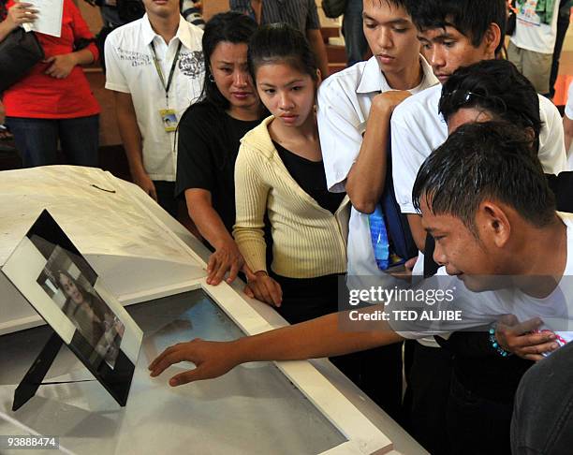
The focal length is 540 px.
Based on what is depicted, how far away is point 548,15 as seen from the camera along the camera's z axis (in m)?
3.39

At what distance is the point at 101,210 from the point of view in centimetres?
123

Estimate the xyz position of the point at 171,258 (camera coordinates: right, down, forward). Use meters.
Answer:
(-0.23, 0.06, 1.10)

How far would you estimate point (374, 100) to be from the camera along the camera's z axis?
1135 millimetres

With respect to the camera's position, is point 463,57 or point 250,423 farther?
point 463,57

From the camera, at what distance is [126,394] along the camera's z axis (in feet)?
2.55

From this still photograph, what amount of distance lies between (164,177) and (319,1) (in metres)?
3.75

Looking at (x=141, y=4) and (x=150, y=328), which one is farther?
(x=141, y=4)

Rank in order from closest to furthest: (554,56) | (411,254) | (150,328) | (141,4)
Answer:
(150,328) < (411,254) < (141,4) < (554,56)

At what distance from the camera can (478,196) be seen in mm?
722

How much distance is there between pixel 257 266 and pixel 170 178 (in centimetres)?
95

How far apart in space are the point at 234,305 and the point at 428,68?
74 centimetres

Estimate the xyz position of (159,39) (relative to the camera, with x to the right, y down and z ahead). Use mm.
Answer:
(-449, -664, 1917)

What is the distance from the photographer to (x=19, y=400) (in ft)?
2.51

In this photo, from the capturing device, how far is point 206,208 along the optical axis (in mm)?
1358

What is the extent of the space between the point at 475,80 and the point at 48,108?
5.42ft

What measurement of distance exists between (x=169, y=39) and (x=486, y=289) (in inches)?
60.6

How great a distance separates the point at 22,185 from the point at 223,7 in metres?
2.95

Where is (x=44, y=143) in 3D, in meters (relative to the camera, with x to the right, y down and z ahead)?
(-0.92, -0.32, 2.05)

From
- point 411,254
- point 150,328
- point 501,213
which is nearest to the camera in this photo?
point 501,213

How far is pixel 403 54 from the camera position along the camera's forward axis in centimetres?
121

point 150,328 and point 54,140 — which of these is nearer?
point 150,328

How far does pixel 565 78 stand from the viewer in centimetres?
468
